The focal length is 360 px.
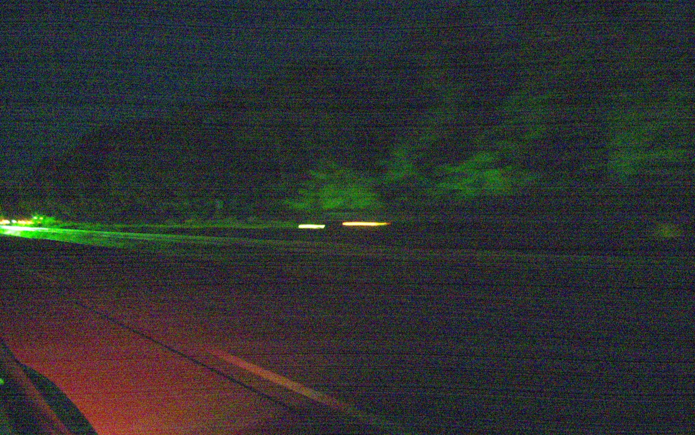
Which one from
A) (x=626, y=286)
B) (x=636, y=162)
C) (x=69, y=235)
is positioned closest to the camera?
(x=626, y=286)

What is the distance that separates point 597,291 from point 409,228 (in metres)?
4.58

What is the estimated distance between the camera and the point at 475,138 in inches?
1078

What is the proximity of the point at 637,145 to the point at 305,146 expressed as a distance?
101ft

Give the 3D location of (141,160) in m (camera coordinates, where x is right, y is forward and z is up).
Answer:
(-29.93, 53.79, 8.13)

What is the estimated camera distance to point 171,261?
12807 mm

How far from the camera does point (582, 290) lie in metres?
5.73

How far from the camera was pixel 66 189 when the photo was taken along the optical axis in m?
79.5

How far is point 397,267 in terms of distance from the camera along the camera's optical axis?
808 cm

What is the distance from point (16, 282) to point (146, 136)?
5299 cm

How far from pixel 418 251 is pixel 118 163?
197 feet

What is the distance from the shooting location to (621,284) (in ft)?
18.2

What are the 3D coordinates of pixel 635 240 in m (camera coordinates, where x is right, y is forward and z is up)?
(4.80, 5.92, -0.39)

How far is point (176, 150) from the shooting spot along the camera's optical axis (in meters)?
51.9

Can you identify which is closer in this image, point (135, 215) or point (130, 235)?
point (130, 235)

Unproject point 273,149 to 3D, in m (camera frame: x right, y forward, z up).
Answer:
(-8.30, 43.47, 7.84)

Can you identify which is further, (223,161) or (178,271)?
(223,161)

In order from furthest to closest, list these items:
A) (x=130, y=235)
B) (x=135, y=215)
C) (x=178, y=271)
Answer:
(x=135, y=215), (x=130, y=235), (x=178, y=271)

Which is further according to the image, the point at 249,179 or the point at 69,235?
the point at 249,179

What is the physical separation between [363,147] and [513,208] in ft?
101

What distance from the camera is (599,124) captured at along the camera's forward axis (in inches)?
937

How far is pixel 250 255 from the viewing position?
448 inches

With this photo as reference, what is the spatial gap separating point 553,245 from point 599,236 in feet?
3.25
